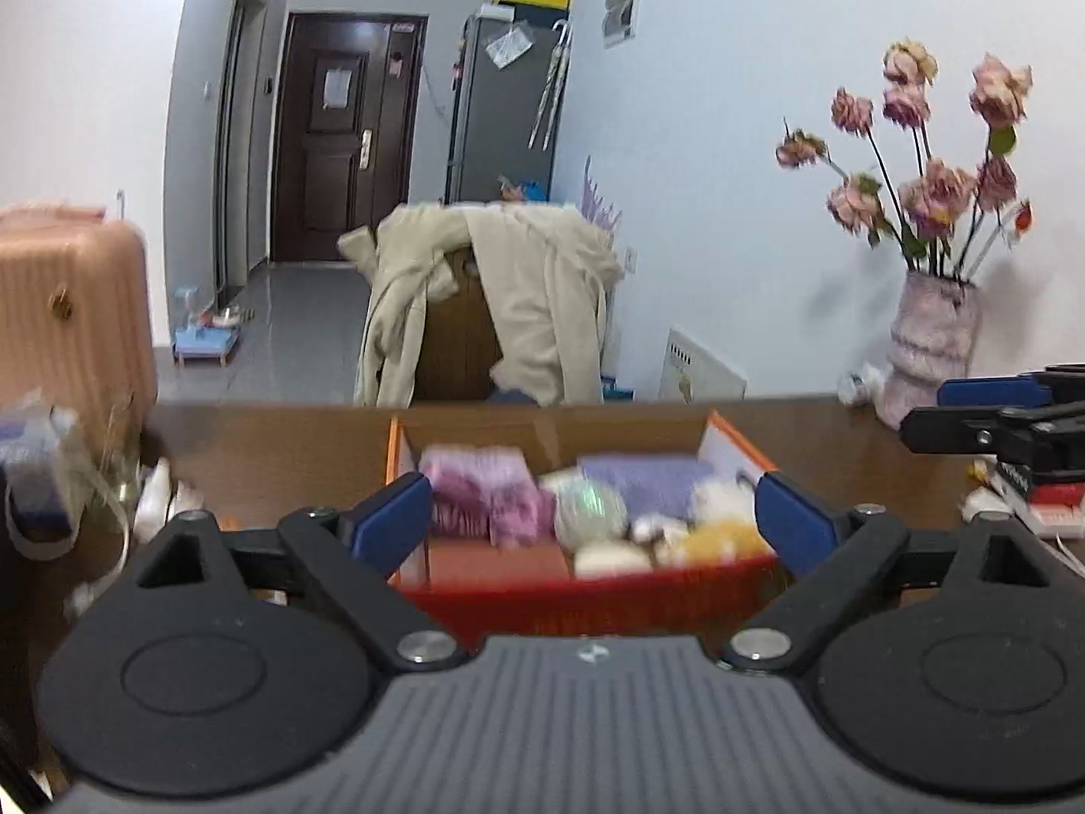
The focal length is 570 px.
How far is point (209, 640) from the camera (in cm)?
5.0
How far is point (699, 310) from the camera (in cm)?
159.2
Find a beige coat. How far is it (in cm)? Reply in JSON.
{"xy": [537, 295], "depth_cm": 119.9}
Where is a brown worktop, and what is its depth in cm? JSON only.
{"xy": [278, 449], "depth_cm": 53.0}
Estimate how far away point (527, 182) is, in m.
3.034
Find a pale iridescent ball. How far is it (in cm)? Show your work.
Location: (591, 510)
Edges: (554, 520), (623, 501)
Size in the image = √((623 - 554)² + (520 - 501)²) = 72 px
Physical size ≈ 5.6 cm
Distance = focal length · physical size / size in the image = 570 · 5.6 / 72 = 44.3 cm
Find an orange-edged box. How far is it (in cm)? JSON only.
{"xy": [599, 594], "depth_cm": 34.0}
